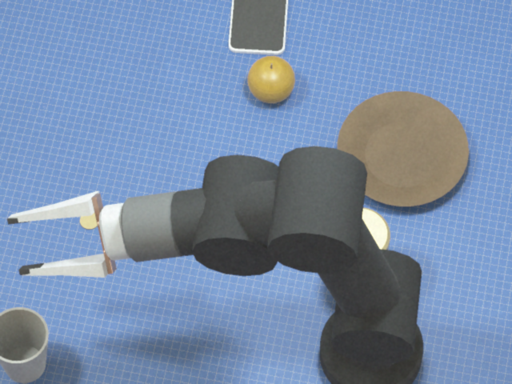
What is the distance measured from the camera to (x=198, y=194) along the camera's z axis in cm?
230.7

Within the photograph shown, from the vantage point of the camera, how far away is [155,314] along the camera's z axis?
8.402 ft

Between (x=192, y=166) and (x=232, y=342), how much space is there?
249 mm

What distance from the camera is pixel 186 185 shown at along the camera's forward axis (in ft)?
8.675

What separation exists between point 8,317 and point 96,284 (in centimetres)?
14.6

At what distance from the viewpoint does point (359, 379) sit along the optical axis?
2483mm

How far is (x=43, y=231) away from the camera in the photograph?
261.3 cm

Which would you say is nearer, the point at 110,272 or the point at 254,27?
the point at 110,272

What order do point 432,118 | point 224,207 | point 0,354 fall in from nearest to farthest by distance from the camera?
point 224,207, point 0,354, point 432,118

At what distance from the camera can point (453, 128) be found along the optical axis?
2.663 m

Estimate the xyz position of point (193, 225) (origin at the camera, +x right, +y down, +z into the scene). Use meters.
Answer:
(-0.069, 0.037, 2.293)

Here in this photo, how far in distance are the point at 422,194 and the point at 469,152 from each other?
94 millimetres

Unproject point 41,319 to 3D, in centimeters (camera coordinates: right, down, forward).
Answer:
(-25.5, 15.1, 246.1)

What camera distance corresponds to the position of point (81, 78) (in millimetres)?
2717

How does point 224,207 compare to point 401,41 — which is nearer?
point 224,207

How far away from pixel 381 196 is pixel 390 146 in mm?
83

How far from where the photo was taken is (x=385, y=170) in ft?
8.695
